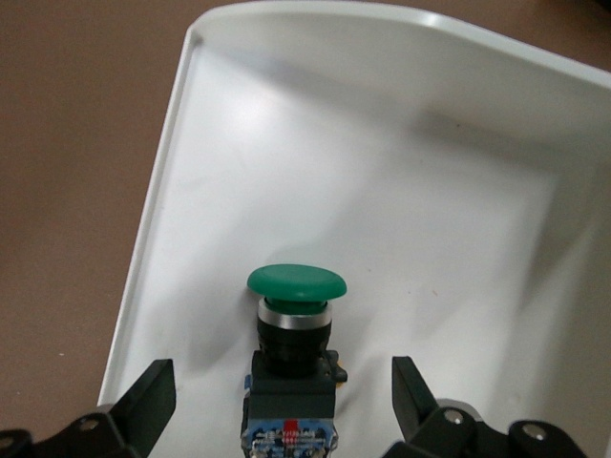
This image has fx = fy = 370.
end effector tip to the small green-capped push button distance: 4.7 cm
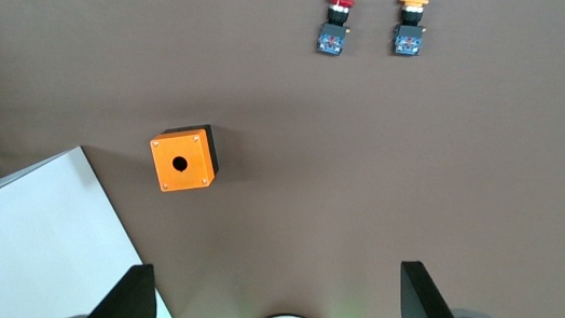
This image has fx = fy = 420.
end effector tip to the orange box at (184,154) distance: 44.8 cm
